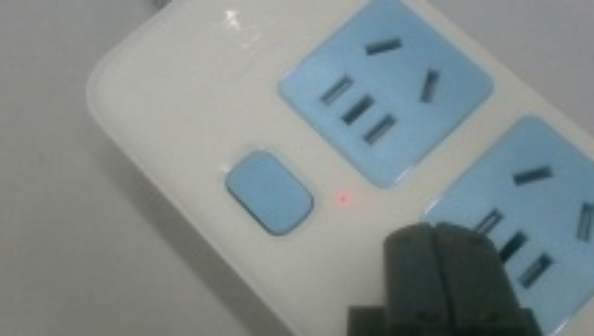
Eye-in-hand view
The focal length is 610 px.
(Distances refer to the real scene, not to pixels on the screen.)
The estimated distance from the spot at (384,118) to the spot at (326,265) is 1.3 in.
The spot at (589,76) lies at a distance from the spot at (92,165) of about 5.2 in.
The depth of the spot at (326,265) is 4.6 in.
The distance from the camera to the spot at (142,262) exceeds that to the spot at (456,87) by 1.1 in.
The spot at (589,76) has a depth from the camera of 6.1 in.
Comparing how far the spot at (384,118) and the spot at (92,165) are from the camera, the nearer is the spot at (384,118).
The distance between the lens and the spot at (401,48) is 5.1 in.
